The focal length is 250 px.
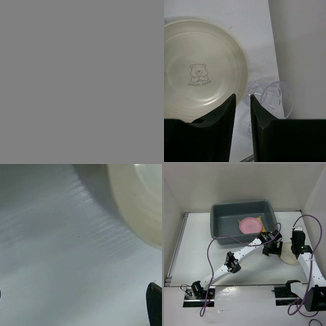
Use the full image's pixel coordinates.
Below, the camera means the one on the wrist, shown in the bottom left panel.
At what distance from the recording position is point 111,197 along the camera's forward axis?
167mm

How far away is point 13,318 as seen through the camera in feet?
0.67

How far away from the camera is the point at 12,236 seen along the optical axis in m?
0.17

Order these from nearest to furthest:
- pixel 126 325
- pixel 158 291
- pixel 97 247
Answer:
pixel 158 291 < pixel 97 247 < pixel 126 325

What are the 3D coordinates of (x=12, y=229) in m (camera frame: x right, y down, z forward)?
(-0.044, -0.010, 0.165)

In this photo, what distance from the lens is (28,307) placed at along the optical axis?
205 mm

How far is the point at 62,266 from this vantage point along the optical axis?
0.20m

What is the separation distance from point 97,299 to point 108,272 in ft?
0.10

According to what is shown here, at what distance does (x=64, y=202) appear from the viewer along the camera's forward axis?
16.9 centimetres

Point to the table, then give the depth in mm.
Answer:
(71,286), 211 mm

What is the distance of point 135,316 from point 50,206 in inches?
6.42

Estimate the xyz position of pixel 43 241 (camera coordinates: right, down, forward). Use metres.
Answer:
(-0.026, -0.002, 0.178)

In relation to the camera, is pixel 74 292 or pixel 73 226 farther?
pixel 74 292

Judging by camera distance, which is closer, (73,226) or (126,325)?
(73,226)

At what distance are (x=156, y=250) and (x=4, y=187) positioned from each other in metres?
0.14

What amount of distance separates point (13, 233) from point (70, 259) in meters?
0.05

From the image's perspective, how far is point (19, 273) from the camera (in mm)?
184

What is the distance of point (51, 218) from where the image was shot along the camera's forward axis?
0.17 m
